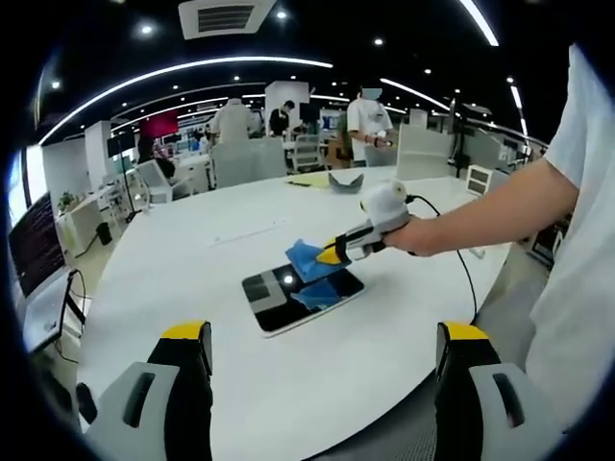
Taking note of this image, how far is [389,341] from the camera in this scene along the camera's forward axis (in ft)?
1.004

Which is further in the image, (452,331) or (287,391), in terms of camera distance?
(287,391)

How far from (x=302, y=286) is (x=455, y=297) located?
1.167ft

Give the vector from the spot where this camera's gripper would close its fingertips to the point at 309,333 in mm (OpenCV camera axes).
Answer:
(-15, 121, 203)

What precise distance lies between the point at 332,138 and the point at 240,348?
506.0 centimetres

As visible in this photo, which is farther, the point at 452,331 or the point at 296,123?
the point at 296,123

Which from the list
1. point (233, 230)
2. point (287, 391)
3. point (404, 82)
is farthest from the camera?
point (404, 82)

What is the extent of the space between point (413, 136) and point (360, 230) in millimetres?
1090

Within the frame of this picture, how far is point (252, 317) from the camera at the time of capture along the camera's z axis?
0.350 m

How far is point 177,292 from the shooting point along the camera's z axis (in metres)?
0.382

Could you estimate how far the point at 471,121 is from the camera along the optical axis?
155.87 inches

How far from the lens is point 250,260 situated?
0.500m

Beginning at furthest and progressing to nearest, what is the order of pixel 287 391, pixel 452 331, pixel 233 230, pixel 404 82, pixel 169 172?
pixel 404 82
pixel 169 172
pixel 233 230
pixel 287 391
pixel 452 331

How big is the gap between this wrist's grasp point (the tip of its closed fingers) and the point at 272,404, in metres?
0.219

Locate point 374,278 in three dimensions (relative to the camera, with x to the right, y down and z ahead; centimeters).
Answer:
(12.5, 9.7, 45.1)

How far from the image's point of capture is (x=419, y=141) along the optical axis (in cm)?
113.9

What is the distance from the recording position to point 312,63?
3306 mm

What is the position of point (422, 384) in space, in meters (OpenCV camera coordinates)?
(0.161, 0.234, 0.225)

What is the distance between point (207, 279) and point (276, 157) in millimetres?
1011

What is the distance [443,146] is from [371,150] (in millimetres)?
622

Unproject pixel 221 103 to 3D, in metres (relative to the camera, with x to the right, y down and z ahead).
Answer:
(-3.068, -4.139, 4.813)

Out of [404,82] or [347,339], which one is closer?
[347,339]

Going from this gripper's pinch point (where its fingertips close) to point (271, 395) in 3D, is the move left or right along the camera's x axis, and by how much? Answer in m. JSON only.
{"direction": "left", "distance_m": 0.068}

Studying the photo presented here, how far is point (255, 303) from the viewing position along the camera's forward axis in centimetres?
37.6

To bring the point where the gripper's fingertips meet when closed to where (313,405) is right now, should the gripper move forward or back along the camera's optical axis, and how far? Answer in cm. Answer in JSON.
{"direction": "forward", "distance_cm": 8.8}

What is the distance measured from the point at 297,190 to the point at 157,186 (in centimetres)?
161.5

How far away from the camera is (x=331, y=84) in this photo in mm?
4968
